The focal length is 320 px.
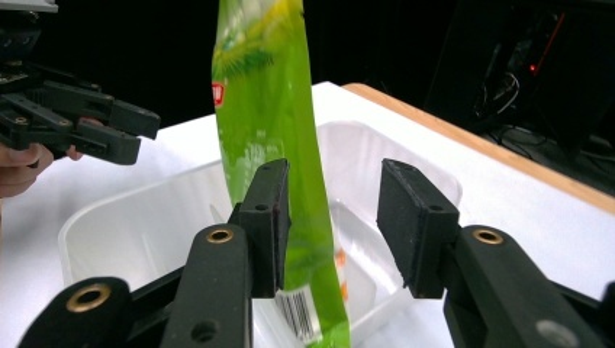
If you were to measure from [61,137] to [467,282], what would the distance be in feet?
0.81

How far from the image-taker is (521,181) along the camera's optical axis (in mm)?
360

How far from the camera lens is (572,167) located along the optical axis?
4.831ft

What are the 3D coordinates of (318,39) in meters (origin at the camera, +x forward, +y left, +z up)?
(1.303, -0.047, 0.554)

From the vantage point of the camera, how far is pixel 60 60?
2.327 feet

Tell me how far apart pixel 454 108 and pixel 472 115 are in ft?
0.61

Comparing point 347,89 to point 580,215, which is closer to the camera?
point 580,215

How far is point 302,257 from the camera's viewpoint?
5.97 inches

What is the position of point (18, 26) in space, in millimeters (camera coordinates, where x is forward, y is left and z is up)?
(227, 208, 106)

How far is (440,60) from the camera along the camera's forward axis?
4.418 feet

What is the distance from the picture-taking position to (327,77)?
1421 millimetres

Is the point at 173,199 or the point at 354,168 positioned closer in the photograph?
the point at 173,199

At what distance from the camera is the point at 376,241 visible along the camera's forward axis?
0.956 ft

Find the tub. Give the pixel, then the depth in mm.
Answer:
[124, 232], 214 mm

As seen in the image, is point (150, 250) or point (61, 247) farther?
point (150, 250)

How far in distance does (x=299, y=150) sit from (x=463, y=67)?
1472 millimetres

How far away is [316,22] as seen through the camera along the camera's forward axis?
126.4cm

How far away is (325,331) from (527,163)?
1.264 ft
